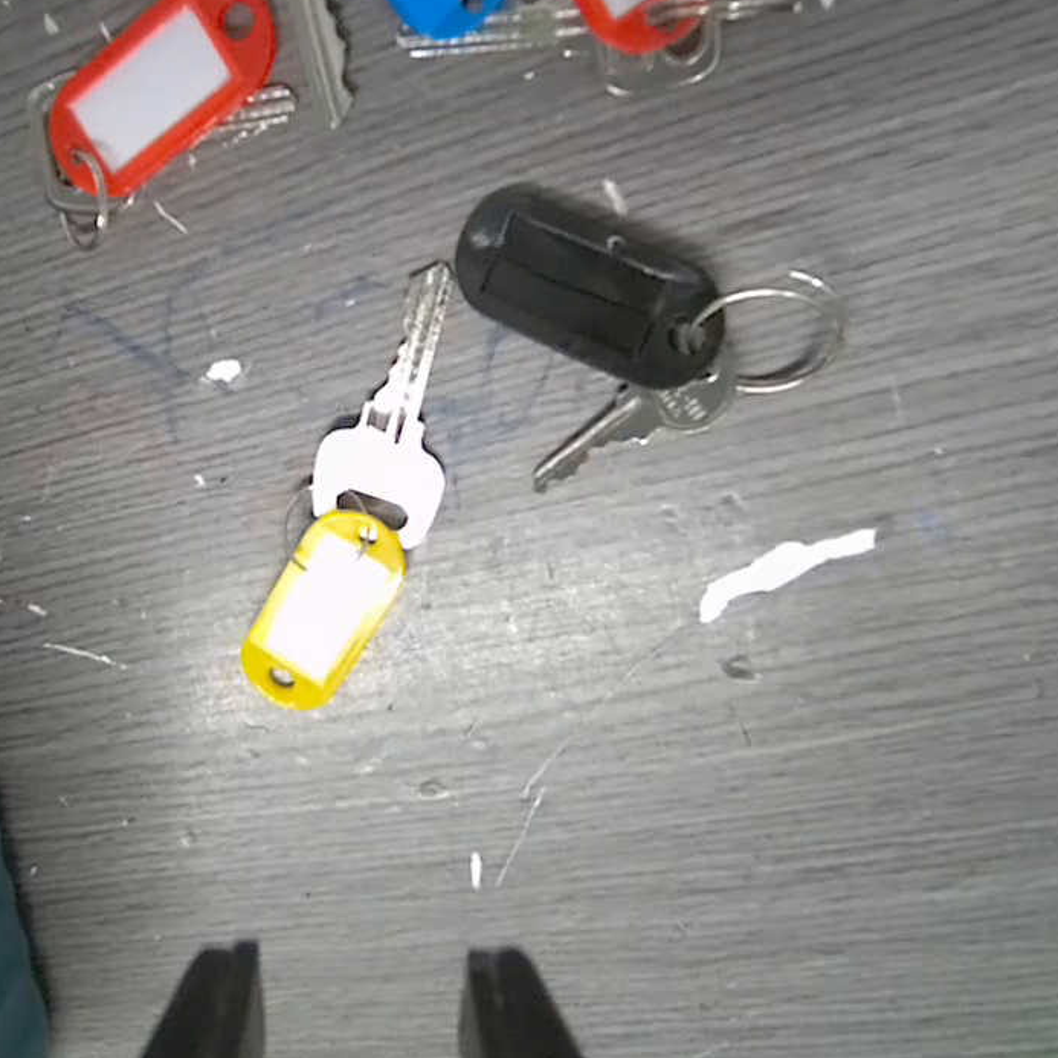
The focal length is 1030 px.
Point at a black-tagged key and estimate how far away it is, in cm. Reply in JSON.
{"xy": [561, 274], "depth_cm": 18.3}
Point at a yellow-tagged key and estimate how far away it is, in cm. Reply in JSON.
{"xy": [336, 585], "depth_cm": 20.9}
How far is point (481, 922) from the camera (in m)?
0.231
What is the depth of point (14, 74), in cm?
20.1
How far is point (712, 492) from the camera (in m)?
0.190
